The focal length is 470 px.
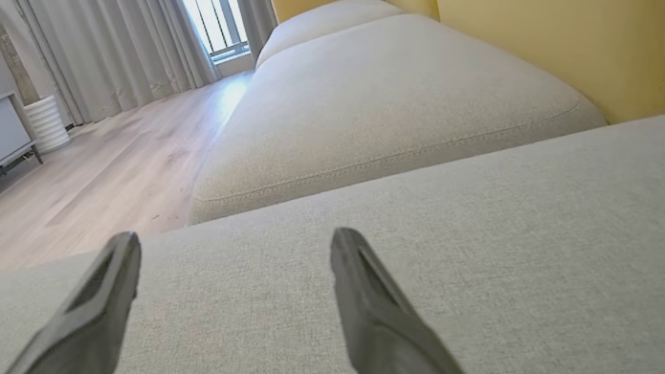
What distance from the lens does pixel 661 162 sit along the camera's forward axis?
1.265 feet

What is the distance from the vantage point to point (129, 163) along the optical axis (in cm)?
227.4

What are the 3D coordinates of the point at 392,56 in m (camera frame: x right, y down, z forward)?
(0.114, -0.258, 0.993)

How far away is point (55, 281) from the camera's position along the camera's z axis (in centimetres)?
42.7

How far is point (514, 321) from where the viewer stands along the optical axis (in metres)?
0.263

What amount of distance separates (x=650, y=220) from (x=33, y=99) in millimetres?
3722

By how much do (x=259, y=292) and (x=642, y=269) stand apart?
0.714 feet

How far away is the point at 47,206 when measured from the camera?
77.71 inches

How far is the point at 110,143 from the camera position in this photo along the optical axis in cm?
277.1

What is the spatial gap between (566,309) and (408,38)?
3.125ft

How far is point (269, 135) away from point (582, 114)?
1.331 ft

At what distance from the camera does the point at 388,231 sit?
1.210ft

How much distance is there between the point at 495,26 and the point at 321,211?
0.784m

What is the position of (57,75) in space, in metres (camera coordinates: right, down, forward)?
(-2.307, -0.968, 3.659)

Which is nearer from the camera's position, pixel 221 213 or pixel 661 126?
pixel 661 126

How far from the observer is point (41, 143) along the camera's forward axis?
3.022 metres

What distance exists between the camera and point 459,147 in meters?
0.626

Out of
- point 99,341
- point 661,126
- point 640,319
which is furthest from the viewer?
point 661,126

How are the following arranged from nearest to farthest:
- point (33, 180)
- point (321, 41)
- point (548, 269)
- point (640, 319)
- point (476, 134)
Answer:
point (640, 319)
point (548, 269)
point (476, 134)
point (321, 41)
point (33, 180)

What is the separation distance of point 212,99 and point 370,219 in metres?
2.896

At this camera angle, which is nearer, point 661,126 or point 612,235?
point 612,235

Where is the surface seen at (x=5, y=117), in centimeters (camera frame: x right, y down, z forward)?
(-201.0, -44.7, 259.4)

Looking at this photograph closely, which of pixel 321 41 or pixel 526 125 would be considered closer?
pixel 526 125
